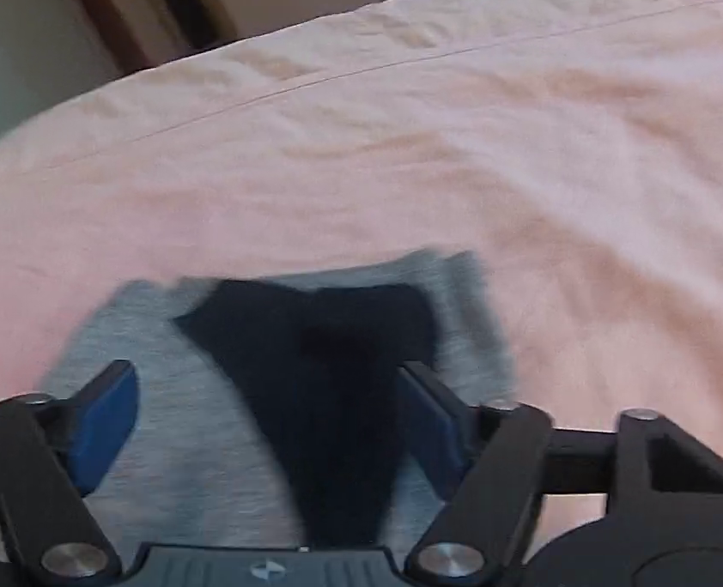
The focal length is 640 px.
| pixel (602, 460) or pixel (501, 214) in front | pixel (602, 460) |
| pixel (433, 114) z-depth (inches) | 14.9 |
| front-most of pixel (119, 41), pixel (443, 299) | pixel (443, 299) |
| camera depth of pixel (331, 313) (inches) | 10.8 |
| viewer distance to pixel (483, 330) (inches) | 10.0 |
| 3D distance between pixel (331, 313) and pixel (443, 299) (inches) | 1.9 |
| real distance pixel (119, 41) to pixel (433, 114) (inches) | 52.0 |
